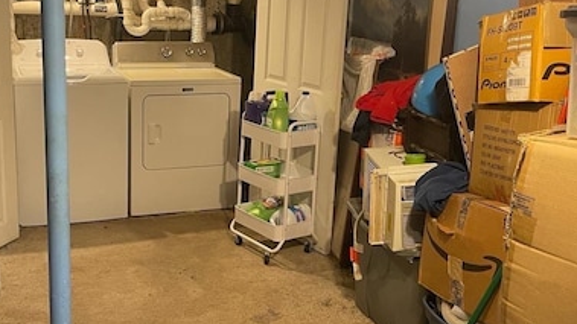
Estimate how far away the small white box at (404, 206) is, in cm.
265.4
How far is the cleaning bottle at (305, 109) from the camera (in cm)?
364.6
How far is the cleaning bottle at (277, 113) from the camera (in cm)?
357.6
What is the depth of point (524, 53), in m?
2.05
